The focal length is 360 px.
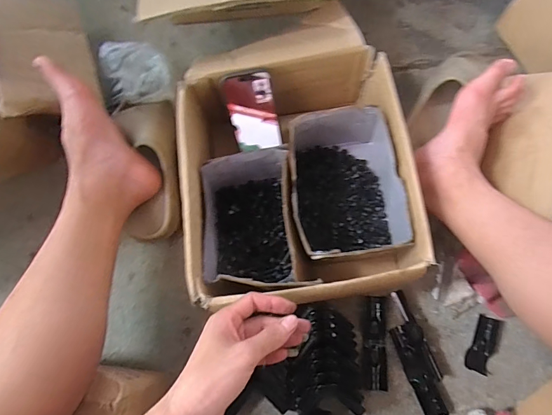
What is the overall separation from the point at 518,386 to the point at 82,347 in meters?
0.581

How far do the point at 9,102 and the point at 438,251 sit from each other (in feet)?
2.179

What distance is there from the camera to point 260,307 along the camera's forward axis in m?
0.377

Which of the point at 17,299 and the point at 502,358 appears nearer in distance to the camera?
the point at 17,299

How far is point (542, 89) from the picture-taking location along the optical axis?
1.659 ft

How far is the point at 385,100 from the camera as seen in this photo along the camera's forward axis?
0.500 m

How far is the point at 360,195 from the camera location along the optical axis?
0.564 metres

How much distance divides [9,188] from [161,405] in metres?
0.476

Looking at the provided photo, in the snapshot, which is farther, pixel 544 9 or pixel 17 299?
pixel 544 9

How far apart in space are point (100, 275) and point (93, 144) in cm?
17.8

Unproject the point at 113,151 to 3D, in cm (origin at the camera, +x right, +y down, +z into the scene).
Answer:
(-22.6, -7.8, 52.0)

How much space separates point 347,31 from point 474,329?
482mm

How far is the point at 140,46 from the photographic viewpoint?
1.964 ft

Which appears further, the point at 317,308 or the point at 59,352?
the point at 317,308

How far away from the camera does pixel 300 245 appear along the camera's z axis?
46.5 centimetres

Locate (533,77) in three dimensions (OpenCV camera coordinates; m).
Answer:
(0.405, -0.204, 0.526)

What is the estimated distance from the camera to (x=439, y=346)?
1.672 ft

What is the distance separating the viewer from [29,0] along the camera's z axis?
0.612 meters

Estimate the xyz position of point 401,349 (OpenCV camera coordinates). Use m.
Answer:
(0.185, 0.208, 0.509)

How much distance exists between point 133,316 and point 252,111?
36.2cm

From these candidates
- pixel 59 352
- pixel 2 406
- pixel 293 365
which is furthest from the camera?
pixel 293 365

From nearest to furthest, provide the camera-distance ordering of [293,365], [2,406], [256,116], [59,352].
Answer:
[2,406], [59,352], [293,365], [256,116]

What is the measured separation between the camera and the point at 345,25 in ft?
1.733
